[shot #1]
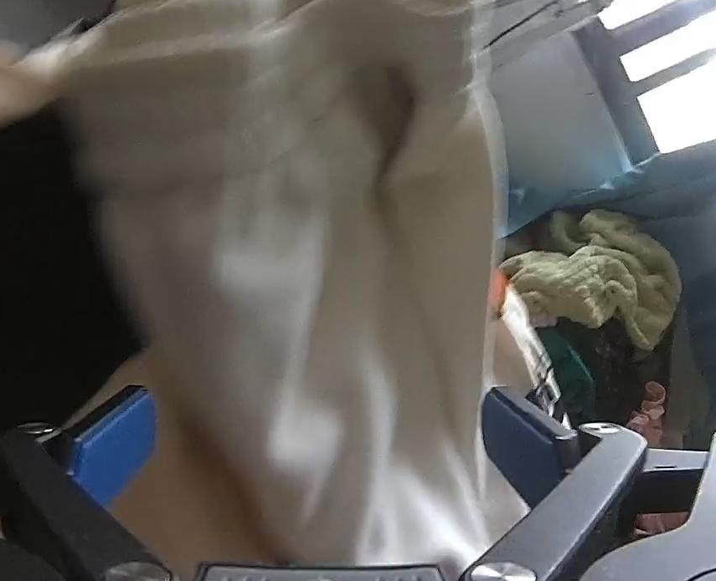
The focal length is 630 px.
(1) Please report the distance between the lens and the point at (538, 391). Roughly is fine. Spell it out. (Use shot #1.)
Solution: Two feet.
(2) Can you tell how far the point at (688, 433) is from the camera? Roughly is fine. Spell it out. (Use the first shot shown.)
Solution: Five feet.
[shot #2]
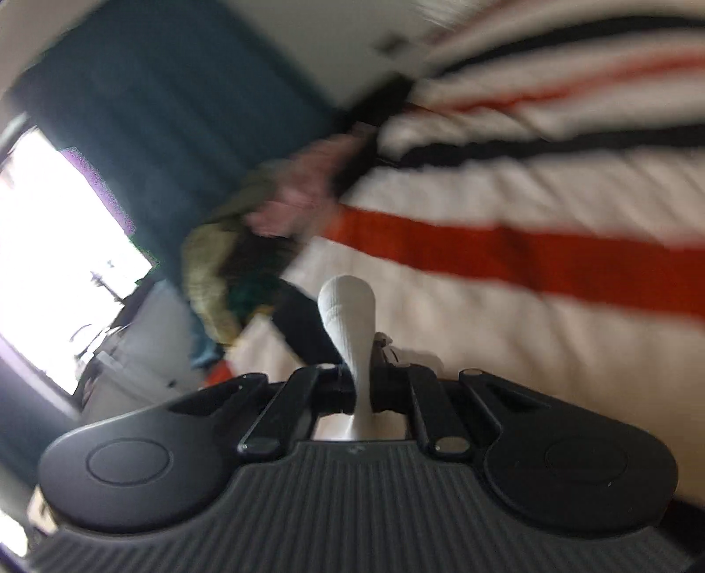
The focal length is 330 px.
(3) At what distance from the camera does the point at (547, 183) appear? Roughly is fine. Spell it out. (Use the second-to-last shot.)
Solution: Five feet.
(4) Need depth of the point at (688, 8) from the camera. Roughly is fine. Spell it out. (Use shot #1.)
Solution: Five feet.
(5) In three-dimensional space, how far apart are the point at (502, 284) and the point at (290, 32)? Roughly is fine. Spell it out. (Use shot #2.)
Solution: Six feet.
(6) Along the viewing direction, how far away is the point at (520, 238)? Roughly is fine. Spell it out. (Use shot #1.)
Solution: Five feet.
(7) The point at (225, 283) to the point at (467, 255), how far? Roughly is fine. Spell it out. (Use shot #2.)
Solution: Four feet.
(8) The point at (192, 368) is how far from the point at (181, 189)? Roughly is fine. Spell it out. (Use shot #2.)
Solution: Three feet.
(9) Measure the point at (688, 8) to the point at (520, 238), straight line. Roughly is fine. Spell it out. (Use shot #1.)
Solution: Three feet.
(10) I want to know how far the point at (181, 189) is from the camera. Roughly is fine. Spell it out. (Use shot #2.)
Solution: Five feet.
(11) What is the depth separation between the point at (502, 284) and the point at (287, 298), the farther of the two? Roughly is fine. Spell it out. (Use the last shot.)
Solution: One foot.
